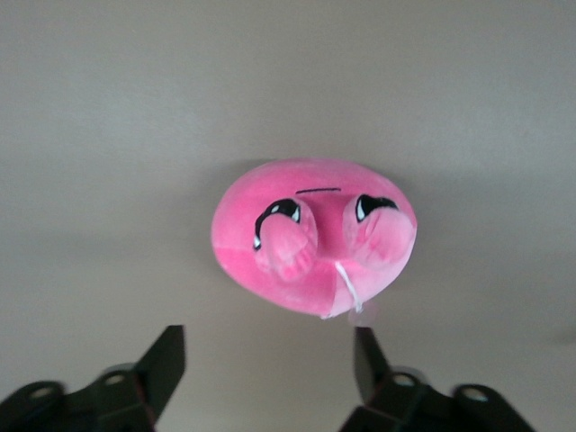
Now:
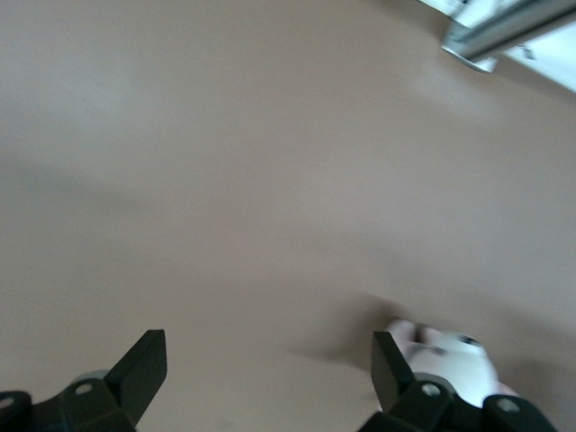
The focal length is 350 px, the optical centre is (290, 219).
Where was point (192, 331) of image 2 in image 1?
[448, 349]
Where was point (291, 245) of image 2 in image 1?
[540, 224]
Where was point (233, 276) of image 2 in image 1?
[481, 278]
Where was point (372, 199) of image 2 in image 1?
out of view
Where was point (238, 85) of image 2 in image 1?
[442, 54]
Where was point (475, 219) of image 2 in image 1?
out of view
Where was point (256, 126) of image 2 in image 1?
[473, 97]
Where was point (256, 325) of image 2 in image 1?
[517, 324]
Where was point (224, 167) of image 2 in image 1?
[446, 158]
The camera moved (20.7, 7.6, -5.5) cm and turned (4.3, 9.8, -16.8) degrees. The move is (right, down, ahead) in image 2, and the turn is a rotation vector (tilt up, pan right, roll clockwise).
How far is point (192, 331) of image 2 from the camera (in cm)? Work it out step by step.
Match in image 1: (448, 349)
Lens distortion: small
With the camera's turn undone = (448, 349) rotated by (-4.3, -9.8, 16.8) degrees = (339, 403)
Shift in x = 339 − 192 = 147 px
Pixels from centre = 339 − 290 = 49 px
Depth = (focal length × move right − pixels from centre × move ahead) ÷ shift = (350 × 20.7 − 49 × (-5.5)) ÷ 147 = (7245 − (-269.5)) ÷ 147 = 7514.5 ÷ 147 = 51.1 cm
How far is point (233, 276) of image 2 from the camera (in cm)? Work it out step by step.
Match in image 1: (481, 278)
Lens distortion: small
With the camera's turn undone = (481, 278) rotated by (-4.3, -9.8, 16.8) degrees = (386, 342)
Shift in x = 386 − 233 = 153 px
Pixels from centre = 386 − 290 = 96 px
Depth = (focal length × move right − pixels from centre × move ahead) ÷ shift = (350 × 20.7 − 96 × (-5.5)) ÷ 153 = (7245 − (-528)) ÷ 153 = 7773 ÷ 153 = 50.8 cm
